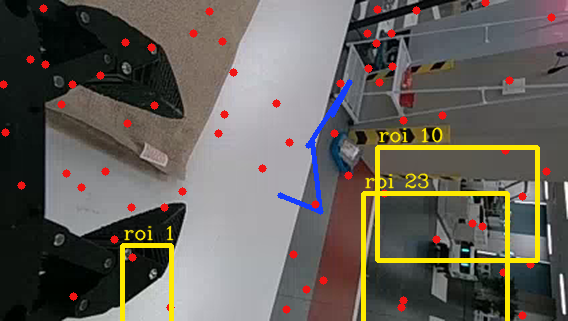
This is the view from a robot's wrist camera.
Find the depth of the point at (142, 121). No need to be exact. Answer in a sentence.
The scene depth at the point at (142, 121) is 0.3 m.

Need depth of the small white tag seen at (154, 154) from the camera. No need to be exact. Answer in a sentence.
The estimated depth of the small white tag seen at (154, 154) from the camera is 0.3 m.

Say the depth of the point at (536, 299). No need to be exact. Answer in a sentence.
Along the camera's viewing axis, the point at (536, 299) is 9.4 m out.

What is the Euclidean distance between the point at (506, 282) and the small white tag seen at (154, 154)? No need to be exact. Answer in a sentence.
The straight-line distance between the point at (506, 282) and the small white tag seen at (154, 154) is 13.2 m.

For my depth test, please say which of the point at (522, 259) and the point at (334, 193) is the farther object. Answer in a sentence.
Out of the point at (522, 259) and the point at (334, 193), the one further from the camera is the point at (522, 259).

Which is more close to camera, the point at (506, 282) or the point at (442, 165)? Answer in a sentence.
Between the point at (506, 282) and the point at (442, 165), the one that comes first in depth is the point at (442, 165).

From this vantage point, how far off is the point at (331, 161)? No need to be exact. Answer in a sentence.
From the lens, the point at (331, 161) is about 2.3 m away.

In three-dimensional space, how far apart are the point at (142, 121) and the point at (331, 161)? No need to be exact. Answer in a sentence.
The Euclidean distance from the point at (142, 121) to the point at (331, 161) measures 2.1 m.

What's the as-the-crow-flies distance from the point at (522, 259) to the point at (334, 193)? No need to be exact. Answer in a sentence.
The distance from the point at (522, 259) to the point at (334, 193) is 11.3 m.

